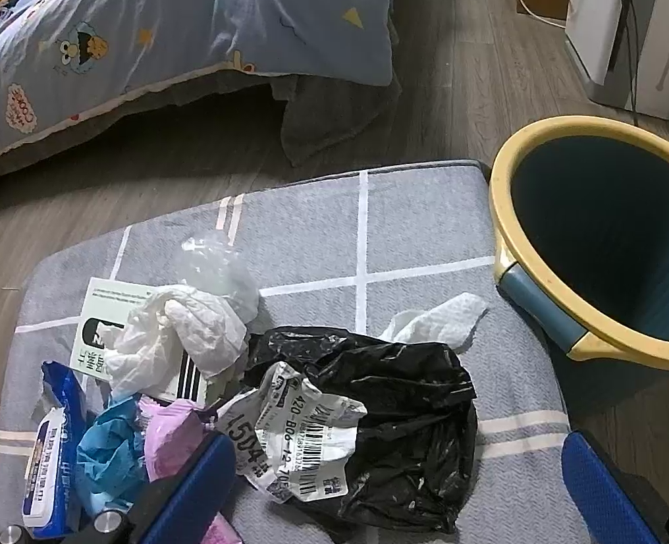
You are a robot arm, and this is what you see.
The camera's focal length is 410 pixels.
The estimated depth of pixel [584, 83] from the camera is 79.3 cm.
The distance from the camera to pixel [388, 353] is 20.0 cm.
The distance from the camera to pixel [540, 502] comes out to 17.8 cm.
Along the depth axis, pixel [435, 49] lies beyond pixel [650, 83] by 33.1 cm.
Pixel [403, 78] appears at a camera distance of 89.6 cm.
In camera coordinates, pixel [538, 56] has a depth of 91.7 cm.
